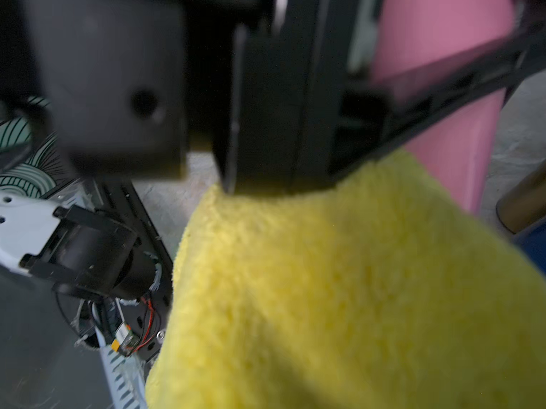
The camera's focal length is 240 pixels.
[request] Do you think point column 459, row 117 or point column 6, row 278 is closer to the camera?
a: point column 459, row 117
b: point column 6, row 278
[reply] a
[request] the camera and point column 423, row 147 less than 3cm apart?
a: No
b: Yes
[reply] a
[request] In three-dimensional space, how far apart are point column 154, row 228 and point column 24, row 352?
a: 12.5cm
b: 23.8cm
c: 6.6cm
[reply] b
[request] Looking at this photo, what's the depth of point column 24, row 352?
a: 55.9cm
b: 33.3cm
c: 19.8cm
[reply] b
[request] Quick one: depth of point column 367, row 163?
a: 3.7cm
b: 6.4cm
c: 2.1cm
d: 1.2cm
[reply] b
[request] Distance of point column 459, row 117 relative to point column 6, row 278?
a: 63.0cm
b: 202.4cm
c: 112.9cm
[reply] a
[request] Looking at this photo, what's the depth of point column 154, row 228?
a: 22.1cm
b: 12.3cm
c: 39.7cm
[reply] c
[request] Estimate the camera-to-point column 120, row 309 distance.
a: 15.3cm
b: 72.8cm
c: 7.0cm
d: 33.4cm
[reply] d
